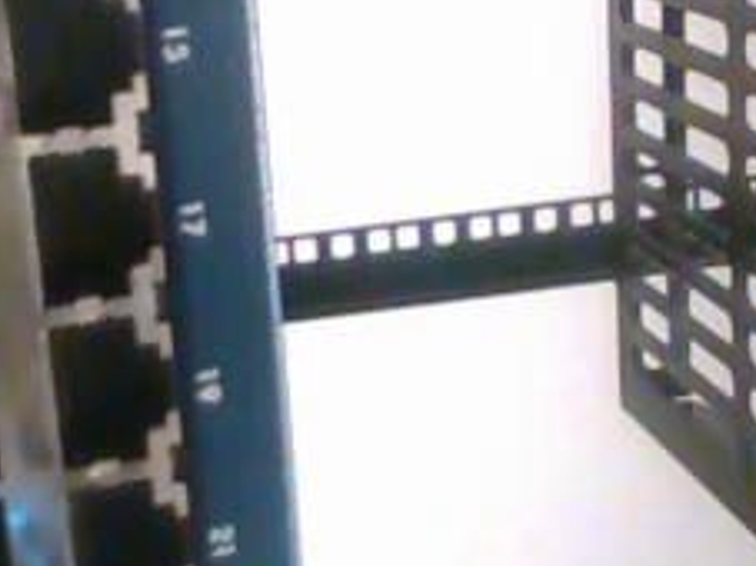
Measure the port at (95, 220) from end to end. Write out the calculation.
True size ~ 1.2 cm
Edge pixels: (87, 151), (105, 296)
Size in the image = sqrt((105 - 87)**2 + (296 - 151)**2) = 146 px
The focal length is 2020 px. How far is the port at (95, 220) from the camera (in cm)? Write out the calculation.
Depth = focal length * true size / size in the image = 2020 * 1.2 / 146 = 16.6 cm
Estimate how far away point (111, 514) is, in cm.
17.2
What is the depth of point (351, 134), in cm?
220.1
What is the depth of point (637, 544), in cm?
262.2
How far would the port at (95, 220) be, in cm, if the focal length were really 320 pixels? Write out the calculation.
Depth = focal length * true size / size in the image = 320 * 1.2 / 146 = 2.6 cm
